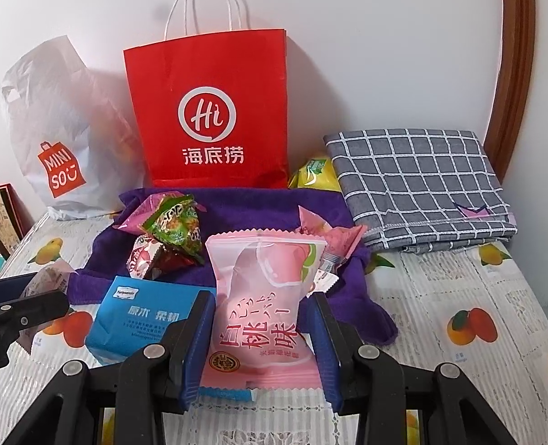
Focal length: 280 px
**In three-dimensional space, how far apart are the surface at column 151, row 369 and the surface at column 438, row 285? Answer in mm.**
around 350 millimeters

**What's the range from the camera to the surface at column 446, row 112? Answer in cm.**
around 45 centimeters

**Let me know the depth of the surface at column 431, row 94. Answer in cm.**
around 43 centimeters

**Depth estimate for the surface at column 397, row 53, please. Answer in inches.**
around 15 inches

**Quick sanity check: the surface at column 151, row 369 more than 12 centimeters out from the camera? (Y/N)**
N

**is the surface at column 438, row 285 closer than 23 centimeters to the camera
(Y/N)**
N

